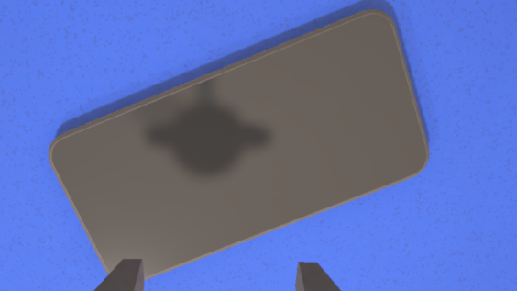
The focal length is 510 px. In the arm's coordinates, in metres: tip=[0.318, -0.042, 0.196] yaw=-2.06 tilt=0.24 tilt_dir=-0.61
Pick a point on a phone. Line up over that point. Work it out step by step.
Phone: pixel (246, 147)
Where the gripper would land: (214, 168)
Error right in the image ≈ 0.013 m
Error up in the image ≈ 0.010 m
Image right, in the arm's axes = (cos(yaw), sin(yaw)) = (cos(-2.06), sin(-2.06)) = (-0.470, -0.883)
Image up, in the arm's axes = (-sin(yaw), cos(yaw)) = (0.883, -0.470)
Move = error right · image right + error up · image up = 0.013 · (-0.470, -0.883) + 0.010 · (0.883, -0.470) = (0.003, -0.016) m
New position = tip + move = (0.318, -0.042) + (0.003, -0.016) = (0.321, -0.058) m
Length of the move = √(0.003² + (-0.016)²) = 0.016 m
Lined up before the move (within 0.02 m)? 0.016 < 0.02, so yes
